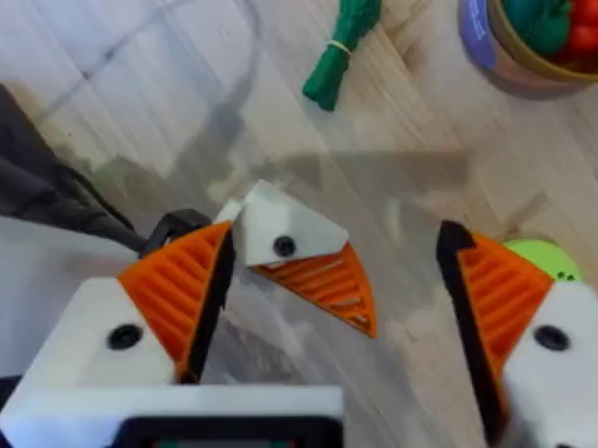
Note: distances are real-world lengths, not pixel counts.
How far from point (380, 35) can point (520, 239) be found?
209mm

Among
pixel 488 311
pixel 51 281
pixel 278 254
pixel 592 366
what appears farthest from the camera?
pixel 278 254

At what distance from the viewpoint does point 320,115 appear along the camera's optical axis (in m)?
0.380

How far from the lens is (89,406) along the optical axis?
101 mm

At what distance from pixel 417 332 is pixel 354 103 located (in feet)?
0.683

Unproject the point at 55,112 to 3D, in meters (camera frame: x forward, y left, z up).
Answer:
(0.390, 0.202, 0.093)

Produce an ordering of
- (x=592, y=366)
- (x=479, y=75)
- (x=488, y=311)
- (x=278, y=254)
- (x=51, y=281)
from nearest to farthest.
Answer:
(x=592, y=366)
(x=488, y=311)
(x=51, y=281)
(x=278, y=254)
(x=479, y=75)

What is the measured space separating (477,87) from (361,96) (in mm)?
97

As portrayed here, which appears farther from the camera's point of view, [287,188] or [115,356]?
[287,188]

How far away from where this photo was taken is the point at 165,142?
0.389 metres

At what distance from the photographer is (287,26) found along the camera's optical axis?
1.217 ft

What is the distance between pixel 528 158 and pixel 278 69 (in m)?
0.225

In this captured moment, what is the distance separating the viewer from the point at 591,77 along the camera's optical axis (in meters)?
0.272

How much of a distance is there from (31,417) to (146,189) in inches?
12.25

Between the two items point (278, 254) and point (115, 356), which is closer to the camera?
point (115, 356)

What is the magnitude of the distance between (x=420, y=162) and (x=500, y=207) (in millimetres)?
80

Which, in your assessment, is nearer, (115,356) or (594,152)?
(115,356)

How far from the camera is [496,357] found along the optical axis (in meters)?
0.110

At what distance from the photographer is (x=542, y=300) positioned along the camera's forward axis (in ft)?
0.402

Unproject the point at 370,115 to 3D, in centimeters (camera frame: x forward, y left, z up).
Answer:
(37.8, -6.0, 9.2)

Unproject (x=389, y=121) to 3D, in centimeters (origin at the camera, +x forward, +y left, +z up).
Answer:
(37.8, -7.6, 8.7)

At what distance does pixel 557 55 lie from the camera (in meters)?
0.324

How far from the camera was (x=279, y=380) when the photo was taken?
414 mm
